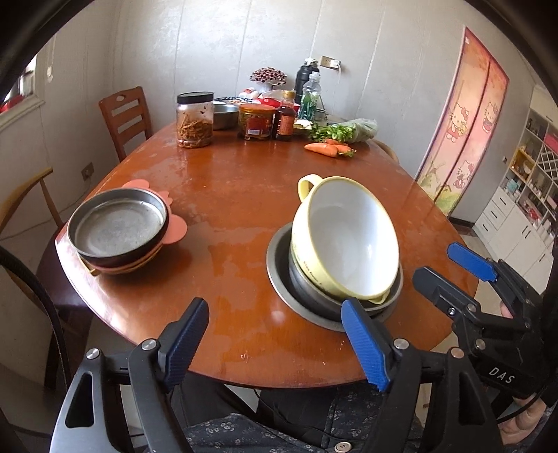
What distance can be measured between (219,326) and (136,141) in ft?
4.968

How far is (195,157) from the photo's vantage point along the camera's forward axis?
430 mm

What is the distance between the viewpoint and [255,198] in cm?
34.5

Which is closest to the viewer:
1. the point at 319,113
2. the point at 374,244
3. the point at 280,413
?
the point at 374,244

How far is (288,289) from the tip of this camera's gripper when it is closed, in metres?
0.053

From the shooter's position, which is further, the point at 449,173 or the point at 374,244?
the point at 449,173

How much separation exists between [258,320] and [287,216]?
0.171m

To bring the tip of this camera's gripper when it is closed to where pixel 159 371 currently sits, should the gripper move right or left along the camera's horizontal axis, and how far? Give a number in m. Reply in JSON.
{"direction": "left", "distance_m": 0.044}

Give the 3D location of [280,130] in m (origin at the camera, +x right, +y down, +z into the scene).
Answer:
(0.012, -0.319, 0.545)

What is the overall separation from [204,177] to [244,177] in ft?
0.253

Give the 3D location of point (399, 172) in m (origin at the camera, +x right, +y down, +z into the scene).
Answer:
(0.406, -0.234, 0.596)

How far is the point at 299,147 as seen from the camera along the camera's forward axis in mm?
554

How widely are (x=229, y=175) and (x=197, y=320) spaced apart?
33.9cm

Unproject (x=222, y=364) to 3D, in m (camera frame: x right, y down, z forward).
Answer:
(-0.048, 0.108, 0.164)

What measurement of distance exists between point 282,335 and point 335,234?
112 millimetres

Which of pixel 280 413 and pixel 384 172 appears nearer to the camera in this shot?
pixel 280 413

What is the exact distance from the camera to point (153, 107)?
1.003 metres

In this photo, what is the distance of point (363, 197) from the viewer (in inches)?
7.94

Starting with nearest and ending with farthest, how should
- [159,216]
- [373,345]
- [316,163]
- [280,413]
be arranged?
1. [373,345]
2. [159,216]
3. [280,413]
4. [316,163]

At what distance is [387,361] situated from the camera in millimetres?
65

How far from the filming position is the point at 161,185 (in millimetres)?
339

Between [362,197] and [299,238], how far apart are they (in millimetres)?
93

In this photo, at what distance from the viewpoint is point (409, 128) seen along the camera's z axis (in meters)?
1.236

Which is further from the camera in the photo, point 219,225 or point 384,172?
point 384,172

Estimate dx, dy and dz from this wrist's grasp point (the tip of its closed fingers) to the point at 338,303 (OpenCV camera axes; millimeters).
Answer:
(48, 12, 25)

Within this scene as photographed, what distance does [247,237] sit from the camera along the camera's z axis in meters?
0.279

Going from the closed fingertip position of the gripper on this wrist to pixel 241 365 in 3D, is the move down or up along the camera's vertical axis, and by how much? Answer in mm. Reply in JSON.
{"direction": "down", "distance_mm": 74}
